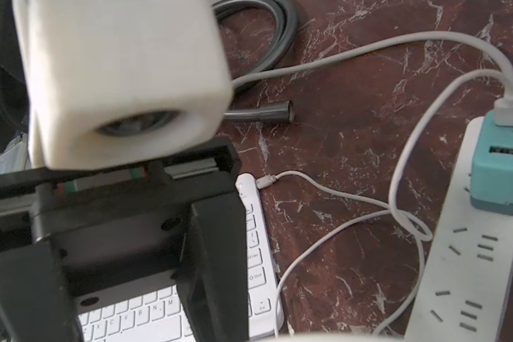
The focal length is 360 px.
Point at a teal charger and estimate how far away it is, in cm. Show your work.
Pixel: (504, 159)
Endpoints: (493, 212), (510, 126)
Span in the image = √((510 - 493)² + (212 - 126)²) = 88 px
Physical span ≈ 4.9 cm
Distance = focal length · physical span / span in the image = 360 · 4.9 / 88 = 20.0 cm
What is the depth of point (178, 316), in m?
0.316
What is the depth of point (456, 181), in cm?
24.3
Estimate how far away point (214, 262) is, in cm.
12.1
